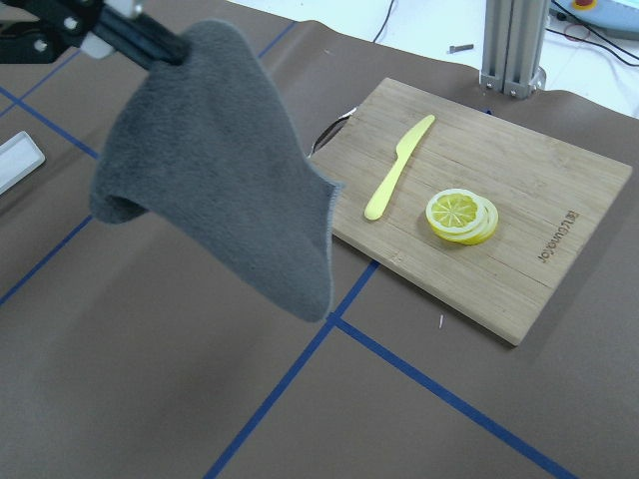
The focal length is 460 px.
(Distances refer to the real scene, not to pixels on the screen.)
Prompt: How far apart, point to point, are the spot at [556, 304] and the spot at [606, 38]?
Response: 55.6 centimetres

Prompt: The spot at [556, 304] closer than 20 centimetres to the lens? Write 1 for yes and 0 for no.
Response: 0

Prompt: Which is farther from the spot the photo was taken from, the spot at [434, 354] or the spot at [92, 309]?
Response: The spot at [92, 309]

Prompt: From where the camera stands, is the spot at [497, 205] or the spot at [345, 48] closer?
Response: The spot at [497, 205]

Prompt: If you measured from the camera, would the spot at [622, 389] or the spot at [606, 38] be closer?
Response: The spot at [622, 389]

